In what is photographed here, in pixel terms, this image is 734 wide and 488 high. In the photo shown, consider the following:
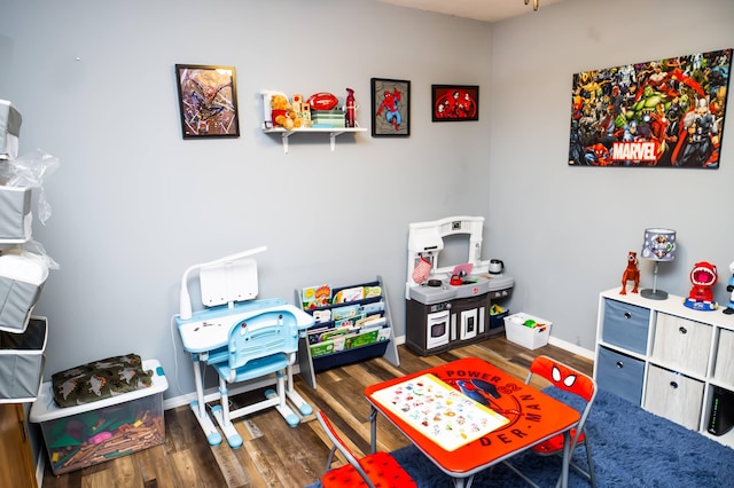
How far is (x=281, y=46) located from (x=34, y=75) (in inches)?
51.9

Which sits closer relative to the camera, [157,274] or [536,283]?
[157,274]

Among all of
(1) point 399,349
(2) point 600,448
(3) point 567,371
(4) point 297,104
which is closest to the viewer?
(3) point 567,371

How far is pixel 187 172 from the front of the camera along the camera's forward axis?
275 centimetres

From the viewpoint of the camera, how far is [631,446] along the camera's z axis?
248 cm

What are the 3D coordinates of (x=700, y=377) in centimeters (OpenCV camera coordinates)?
(177, 71, 251)

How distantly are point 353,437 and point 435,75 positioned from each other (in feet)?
8.65

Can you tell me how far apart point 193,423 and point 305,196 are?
1545 mm

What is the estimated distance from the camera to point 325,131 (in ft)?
9.96

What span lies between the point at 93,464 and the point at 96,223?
124cm

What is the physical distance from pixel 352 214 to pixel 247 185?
2.63 ft

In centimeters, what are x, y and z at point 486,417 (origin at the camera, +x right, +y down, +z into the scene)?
(46, 67, 183)

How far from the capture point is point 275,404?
9.39 ft

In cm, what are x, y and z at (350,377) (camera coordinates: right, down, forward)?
(-11, 92, 326)

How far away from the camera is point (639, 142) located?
3.01 m

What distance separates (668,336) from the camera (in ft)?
8.65

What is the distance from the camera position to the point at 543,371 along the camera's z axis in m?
2.14

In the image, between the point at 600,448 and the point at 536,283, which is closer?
the point at 600,448

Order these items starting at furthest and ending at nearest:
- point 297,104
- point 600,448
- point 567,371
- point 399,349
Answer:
point 399,349
point 297,104
point 600,448
point 567,371

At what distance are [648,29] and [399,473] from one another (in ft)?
9.58

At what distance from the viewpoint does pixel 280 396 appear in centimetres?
285

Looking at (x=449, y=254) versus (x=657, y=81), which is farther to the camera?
(x=449, y=254)

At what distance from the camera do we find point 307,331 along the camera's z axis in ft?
10.4
